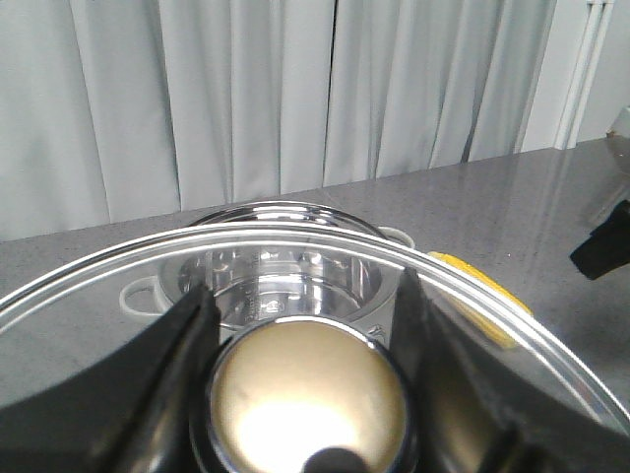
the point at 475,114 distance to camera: 106.7 centimetres
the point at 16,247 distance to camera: 72.1 centimetres
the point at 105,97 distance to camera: 70.5 centimetres
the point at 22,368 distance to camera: 50.8 centimetres
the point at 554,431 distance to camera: 6.8 centimetres
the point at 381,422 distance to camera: 9.0 centimetres
